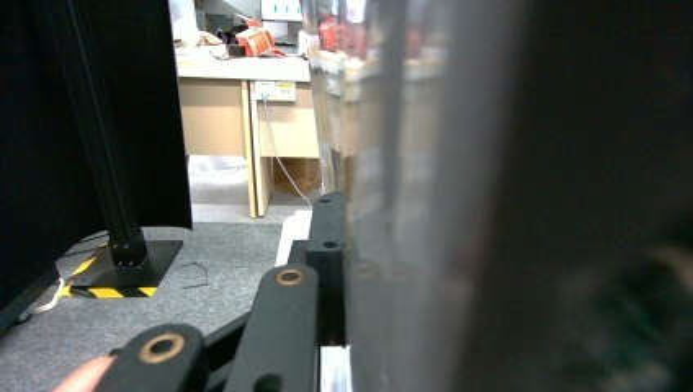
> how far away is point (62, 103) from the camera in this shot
111 cm.
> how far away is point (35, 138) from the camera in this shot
107 cm.
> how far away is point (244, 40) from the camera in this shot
176 cm.
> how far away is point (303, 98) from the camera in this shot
155 cm.
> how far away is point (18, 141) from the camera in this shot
102 cm.
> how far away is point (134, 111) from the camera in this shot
121 cm.
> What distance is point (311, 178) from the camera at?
206 cm.
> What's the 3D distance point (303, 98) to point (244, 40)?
52 cm.
